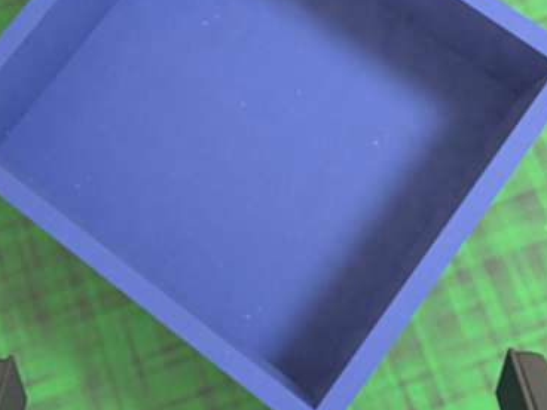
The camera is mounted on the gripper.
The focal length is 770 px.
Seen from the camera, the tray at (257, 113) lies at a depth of 0.30 meters.
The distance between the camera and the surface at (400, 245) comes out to 0.30 meters.
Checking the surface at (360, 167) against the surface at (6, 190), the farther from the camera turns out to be the surface at (360, 167).
